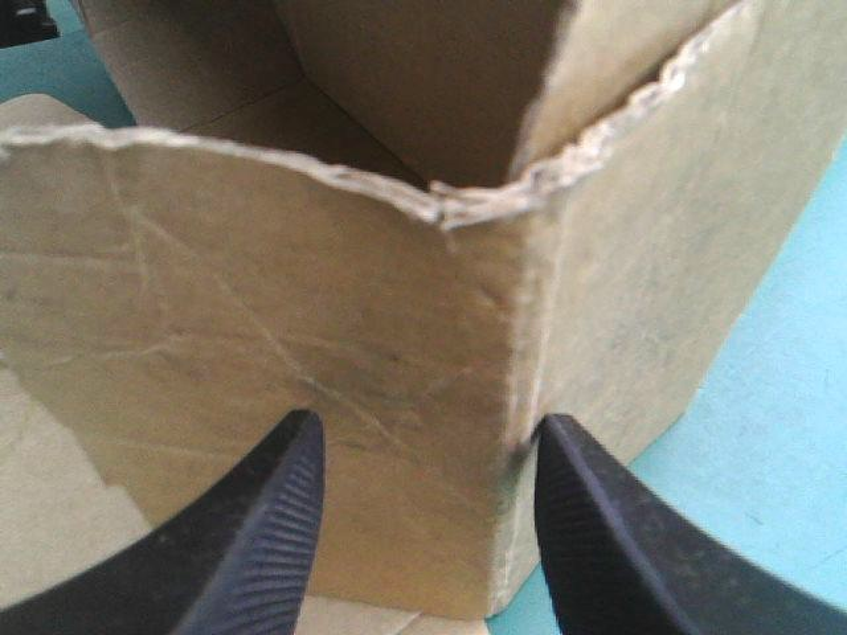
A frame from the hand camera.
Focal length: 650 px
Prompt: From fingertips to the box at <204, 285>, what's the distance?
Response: 52mm

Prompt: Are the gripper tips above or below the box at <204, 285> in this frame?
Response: below

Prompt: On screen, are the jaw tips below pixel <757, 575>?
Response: no

